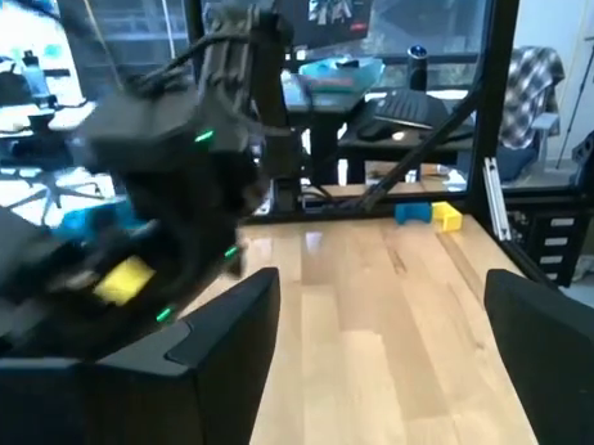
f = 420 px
To end up at the yellow block at <124, 282>, should the blue block at <415, 211> be nudged left or right?
Options: right | left
=> left
From the blue block at <415, 211>, which vertical direction in the image leads to the yellow block at <124, 282>? Say up or down.
Options: up | down
=> down
Is the gripper opening of 0.73 cm wide enough to fit around the yellow block at <124, 282>?
Options: No | Yes
=> No
Would getting the yellow block at <124, 282> to the blue block at <415, 211> involve moving it closer to the camera or farther from the camera?
Options: farther | closer
=> farther
